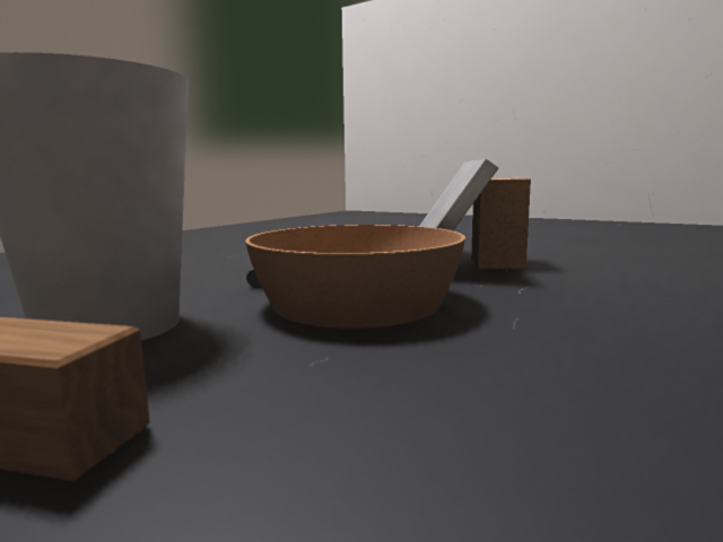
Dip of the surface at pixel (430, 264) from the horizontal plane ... 77°
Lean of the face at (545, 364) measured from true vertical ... 90°
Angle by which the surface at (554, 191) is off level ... 90°
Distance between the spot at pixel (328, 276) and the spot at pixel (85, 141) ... 9.9 cm
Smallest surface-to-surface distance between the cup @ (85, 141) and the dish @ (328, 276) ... 2.8 cm
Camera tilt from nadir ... 79°
